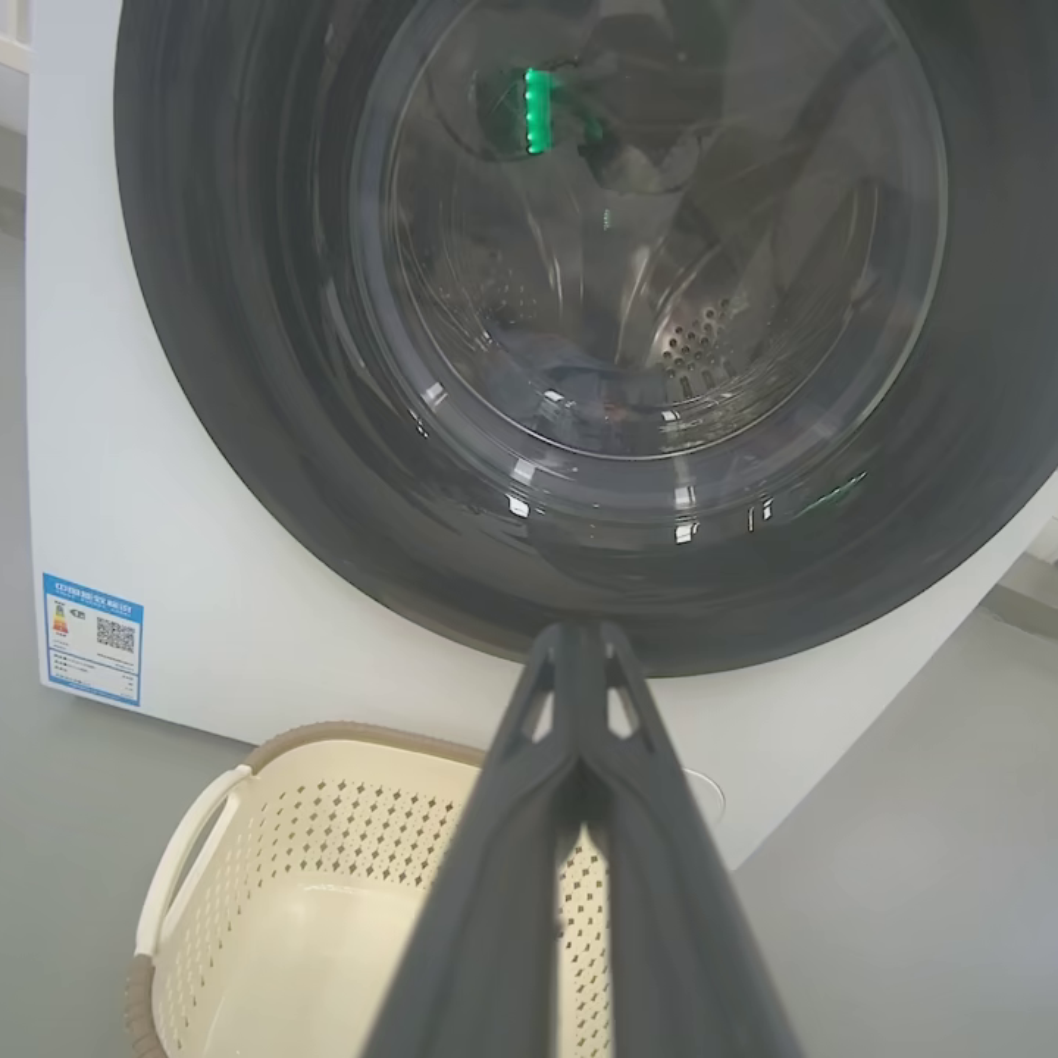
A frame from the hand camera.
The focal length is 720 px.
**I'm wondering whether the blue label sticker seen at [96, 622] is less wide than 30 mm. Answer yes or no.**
no

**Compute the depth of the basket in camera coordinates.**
approximately 480 mm

